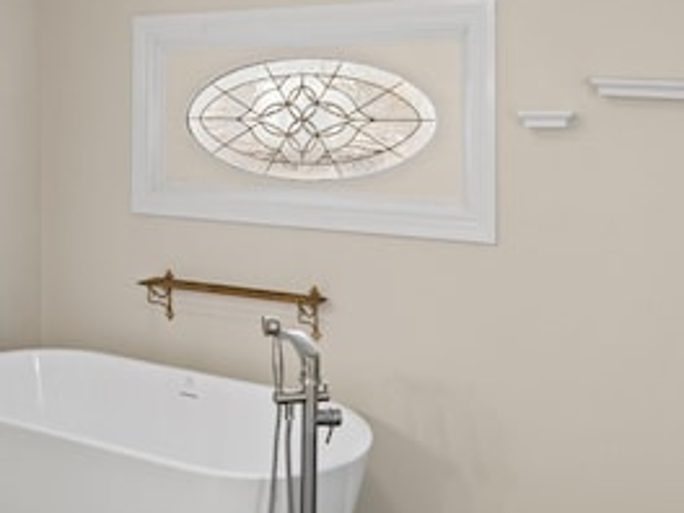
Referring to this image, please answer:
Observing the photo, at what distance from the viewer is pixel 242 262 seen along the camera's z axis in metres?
3.35

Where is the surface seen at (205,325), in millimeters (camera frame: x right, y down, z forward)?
(-505, 254, 3422)

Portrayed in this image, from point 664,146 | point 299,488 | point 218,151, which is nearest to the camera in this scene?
point 299,488

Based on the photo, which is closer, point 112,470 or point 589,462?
point 112,470

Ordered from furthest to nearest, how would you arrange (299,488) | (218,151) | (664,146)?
(218,151)
(664,146)
(299,488)

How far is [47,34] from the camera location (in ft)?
11.9

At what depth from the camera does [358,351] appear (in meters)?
3.18

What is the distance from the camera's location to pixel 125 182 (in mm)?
3534

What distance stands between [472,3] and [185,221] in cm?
123

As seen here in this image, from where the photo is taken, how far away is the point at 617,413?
287 cm

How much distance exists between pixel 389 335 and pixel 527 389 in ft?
1.51

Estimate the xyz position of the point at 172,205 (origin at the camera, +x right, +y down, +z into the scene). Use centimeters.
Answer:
(-63, -19, 345)

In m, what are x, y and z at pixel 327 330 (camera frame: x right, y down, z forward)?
(-0.06, 0.25, 3.22)

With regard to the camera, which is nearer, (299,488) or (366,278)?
(299,488)

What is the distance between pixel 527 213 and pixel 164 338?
1.40m

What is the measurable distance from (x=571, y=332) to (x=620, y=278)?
209 mm

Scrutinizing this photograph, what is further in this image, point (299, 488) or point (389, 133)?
point (389, 133)

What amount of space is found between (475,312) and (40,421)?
1.58 m

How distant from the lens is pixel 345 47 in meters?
3.19

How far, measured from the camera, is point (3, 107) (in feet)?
11.3

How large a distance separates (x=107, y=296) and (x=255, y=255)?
2.23 feet

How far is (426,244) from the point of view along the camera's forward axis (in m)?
3.08

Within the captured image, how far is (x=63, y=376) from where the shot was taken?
3346 mm
